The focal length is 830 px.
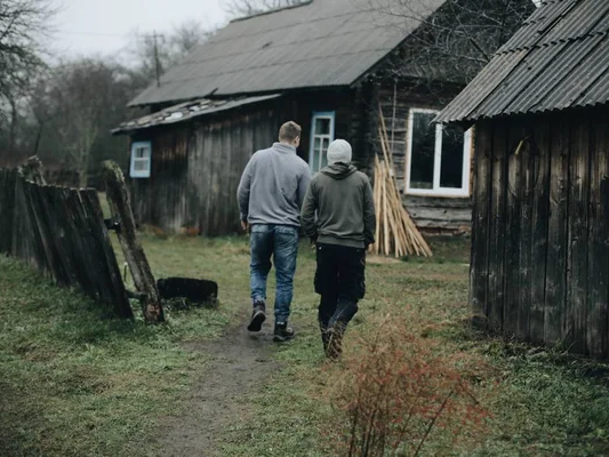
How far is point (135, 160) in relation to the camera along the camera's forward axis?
73.1 ft

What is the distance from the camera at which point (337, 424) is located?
5.36 m

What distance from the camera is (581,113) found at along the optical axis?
22.9 ft

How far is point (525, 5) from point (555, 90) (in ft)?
16.9

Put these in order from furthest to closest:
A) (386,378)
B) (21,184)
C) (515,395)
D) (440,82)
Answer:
1. (440,82)
2. (21,184)
3. (515,395)
4. (386,378)

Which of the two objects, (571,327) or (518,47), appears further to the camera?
(518,47)

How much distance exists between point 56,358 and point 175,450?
2464mm

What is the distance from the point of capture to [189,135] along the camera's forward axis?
64.4 feet

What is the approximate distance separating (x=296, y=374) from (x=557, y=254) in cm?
252

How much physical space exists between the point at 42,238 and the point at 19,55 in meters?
10.8

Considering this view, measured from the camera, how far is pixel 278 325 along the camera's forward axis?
8.22m

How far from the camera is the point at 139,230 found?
21288 mm

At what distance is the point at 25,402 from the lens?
5.96 metres

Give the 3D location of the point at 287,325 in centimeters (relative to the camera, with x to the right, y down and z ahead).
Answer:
(-17, 98, 839)

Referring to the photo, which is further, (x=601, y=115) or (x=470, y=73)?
(x=470, y=73)

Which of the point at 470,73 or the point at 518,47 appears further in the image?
the point at 470,73

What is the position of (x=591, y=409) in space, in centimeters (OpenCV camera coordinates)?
(195, 123, 559)

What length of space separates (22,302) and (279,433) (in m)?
5.10

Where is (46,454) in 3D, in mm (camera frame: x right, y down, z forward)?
(-1547, 1352, 4986)

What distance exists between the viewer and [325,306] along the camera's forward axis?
748cm

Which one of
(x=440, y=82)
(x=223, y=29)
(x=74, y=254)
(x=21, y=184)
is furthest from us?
(x=223, y=29)

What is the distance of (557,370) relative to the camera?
6.63 meters

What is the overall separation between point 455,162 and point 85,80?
128 ft
